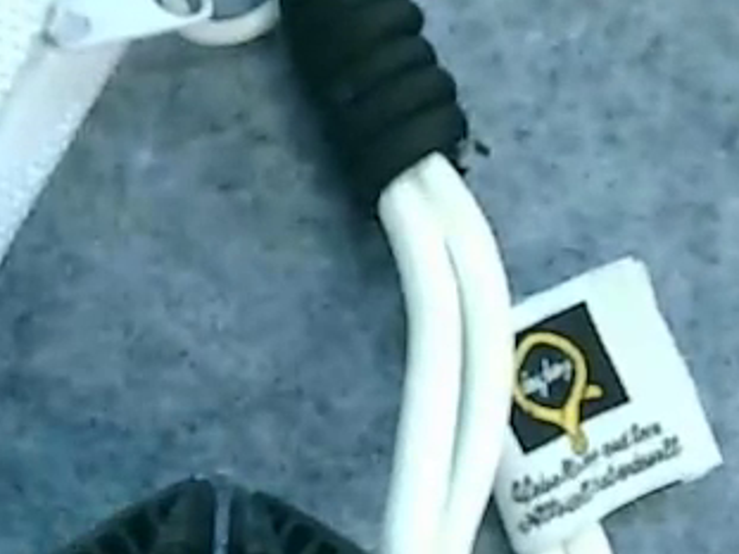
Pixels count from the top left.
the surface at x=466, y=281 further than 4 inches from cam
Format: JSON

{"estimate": true}

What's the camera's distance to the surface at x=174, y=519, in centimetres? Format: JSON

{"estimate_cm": 11.1}

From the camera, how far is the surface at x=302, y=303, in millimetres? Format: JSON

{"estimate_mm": 138}

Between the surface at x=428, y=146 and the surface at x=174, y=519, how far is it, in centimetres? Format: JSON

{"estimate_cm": 5.4}

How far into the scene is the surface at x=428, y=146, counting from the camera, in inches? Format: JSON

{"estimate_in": 5.2}

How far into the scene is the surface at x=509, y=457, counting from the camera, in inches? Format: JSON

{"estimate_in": 5.3}

